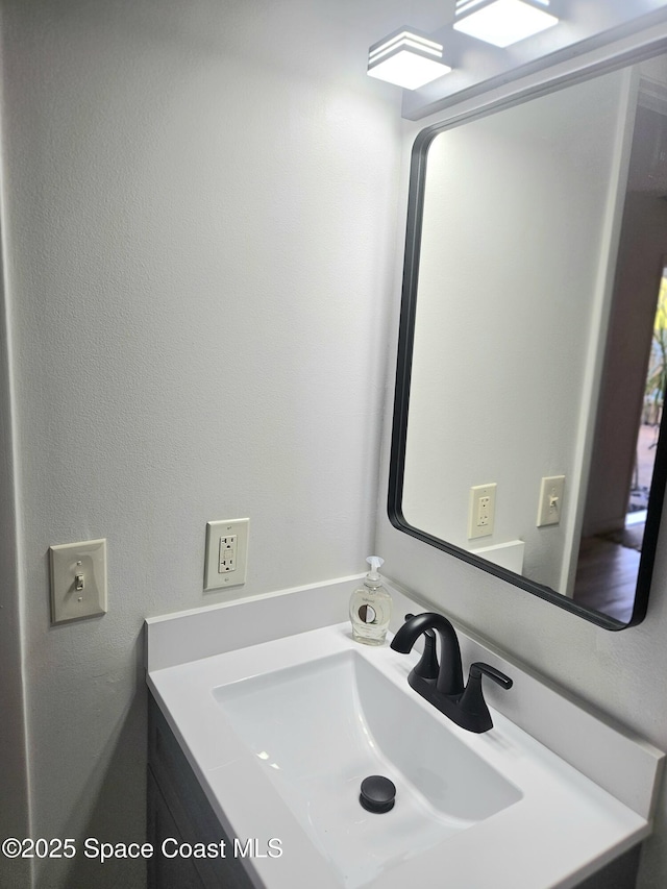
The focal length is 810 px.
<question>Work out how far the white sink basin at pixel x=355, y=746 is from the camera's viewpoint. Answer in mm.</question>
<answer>Approx. 1197 millimetres</answer>
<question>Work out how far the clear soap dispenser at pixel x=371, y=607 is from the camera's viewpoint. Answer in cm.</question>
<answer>Approx. 128.5 centimetres</answer>
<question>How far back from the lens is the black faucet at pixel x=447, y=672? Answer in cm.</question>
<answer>Approx. 113.5 centimetres</answer>
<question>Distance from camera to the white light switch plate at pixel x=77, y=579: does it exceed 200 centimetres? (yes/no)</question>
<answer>No</answer>
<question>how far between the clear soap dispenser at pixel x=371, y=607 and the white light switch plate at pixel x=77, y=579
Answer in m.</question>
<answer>Approx. 0.451 metres</answer>
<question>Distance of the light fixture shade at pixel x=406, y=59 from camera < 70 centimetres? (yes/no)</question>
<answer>No</answer>
